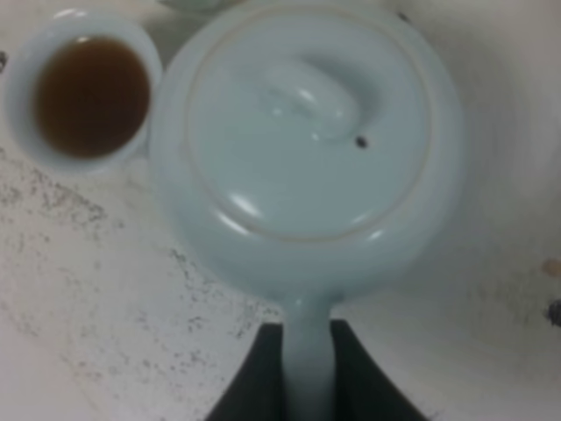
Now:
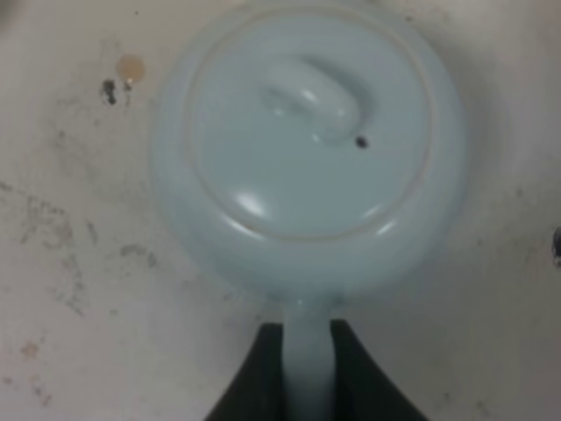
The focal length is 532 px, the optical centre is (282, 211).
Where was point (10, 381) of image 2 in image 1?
out of view
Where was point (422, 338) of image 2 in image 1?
out of view
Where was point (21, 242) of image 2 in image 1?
[237, 337]
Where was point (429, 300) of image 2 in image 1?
out of view
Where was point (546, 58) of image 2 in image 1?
out of view
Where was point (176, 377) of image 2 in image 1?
out of view
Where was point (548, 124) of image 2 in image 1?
out of view
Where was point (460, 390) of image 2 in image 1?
out of view
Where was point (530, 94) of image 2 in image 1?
out of view
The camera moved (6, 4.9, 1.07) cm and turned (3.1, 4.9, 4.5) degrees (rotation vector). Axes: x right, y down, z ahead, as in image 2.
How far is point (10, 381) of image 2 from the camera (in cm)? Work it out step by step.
Same point in image 1: out of view, so can't triangulate
Depth ~ 17.9 cm
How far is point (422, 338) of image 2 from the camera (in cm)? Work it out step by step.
Same point in image 1: out of view, so can't triangulate
Depth ~ 16.8 cm
